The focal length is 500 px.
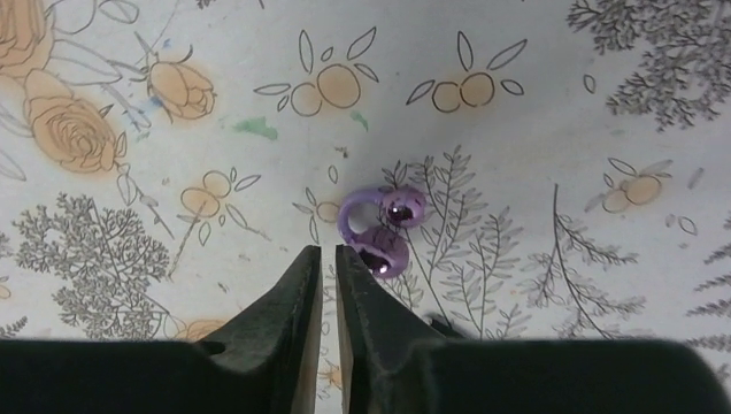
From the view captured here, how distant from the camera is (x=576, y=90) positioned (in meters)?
0.133

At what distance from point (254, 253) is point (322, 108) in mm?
61

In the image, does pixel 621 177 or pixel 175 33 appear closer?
pixel 175 33

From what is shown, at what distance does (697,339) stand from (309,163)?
0.520ft

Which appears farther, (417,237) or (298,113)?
(417,237)

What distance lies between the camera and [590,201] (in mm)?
155

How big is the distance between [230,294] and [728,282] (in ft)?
0.565

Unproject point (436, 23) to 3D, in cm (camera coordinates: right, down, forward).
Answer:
(1.7, -4.5, 12.3)

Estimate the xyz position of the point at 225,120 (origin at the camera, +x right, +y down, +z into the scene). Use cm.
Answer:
(-4.0, -2.5, 14.0)

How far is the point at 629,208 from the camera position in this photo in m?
0.156

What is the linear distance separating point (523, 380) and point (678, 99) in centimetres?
13.0

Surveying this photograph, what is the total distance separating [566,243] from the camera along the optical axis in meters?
0.165

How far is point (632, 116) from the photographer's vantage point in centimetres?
13.8

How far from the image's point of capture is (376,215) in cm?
15.9

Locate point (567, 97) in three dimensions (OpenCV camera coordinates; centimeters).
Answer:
(5.3, -2.9, 13.5)

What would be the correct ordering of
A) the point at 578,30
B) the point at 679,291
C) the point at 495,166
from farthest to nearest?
the point at 679,291
the point at 495,166
the point at 578,30

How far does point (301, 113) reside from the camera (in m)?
0.139

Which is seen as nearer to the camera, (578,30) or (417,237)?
(578,30)

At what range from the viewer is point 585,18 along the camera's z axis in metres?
0.122

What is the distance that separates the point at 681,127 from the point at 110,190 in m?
0.170

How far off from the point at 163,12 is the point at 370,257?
9.3 centimetres

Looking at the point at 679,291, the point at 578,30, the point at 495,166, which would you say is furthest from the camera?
the point at 679,291

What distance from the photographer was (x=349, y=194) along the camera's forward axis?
0.156 m
